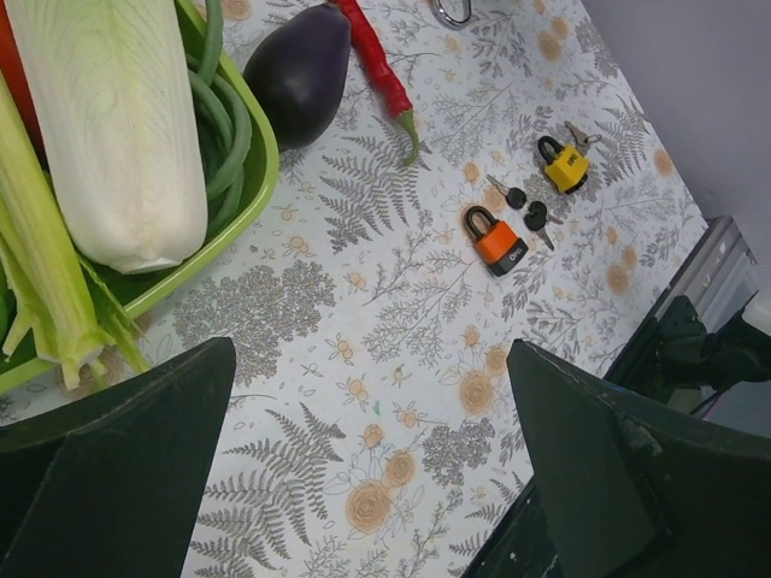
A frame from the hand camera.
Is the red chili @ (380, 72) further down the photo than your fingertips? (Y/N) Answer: N
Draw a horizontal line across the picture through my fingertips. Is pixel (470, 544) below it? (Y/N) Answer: Y
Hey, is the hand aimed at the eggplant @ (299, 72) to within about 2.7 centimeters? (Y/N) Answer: N
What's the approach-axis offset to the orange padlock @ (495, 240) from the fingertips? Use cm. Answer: 26.2 centimeters
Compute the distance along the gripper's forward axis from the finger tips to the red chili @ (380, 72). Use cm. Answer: 36.3 centimeters
